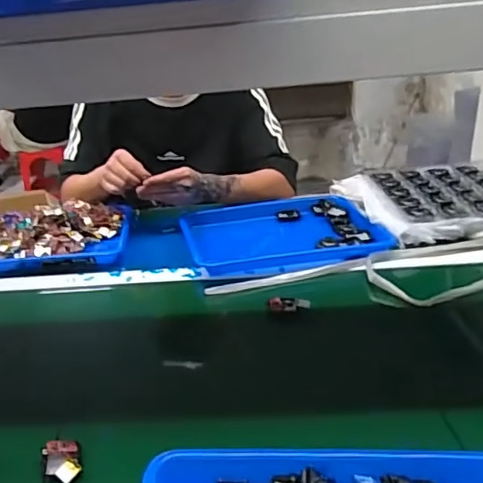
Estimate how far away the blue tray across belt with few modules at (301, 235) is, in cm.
93.4
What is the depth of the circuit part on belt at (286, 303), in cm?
74.0
